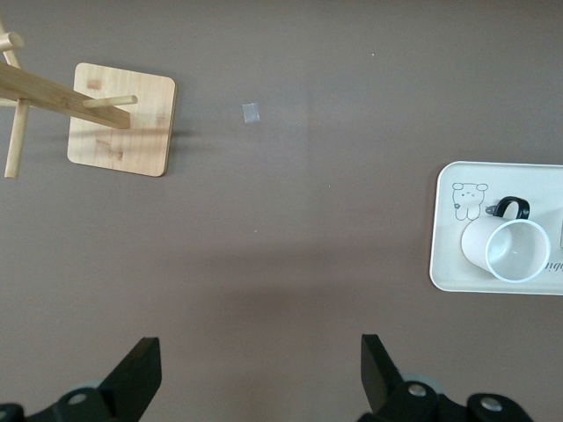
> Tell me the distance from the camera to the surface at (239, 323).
590 mm
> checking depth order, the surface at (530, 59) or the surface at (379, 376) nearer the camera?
the surface at (379, 376)
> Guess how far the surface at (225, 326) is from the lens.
591 mm
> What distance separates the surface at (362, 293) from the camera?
584 mm
